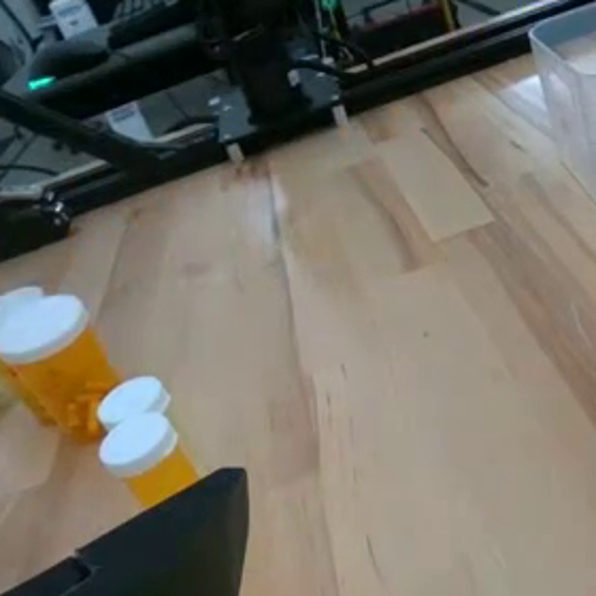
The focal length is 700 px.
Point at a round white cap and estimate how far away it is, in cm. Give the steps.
Location: (141, 439)
Edge pixels: (104, 467), (170, 423)
Apparent size = √((170 − 104)² + (467 − 423)²) = 79 px
Real size ≈ 2.6 cm
Depth = focal length × real size ÷ apparent size = 700 × 2.6 ÷ 79 = 23.0 cm
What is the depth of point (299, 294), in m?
0.42
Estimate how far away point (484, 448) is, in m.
0.28
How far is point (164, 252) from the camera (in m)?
0.54
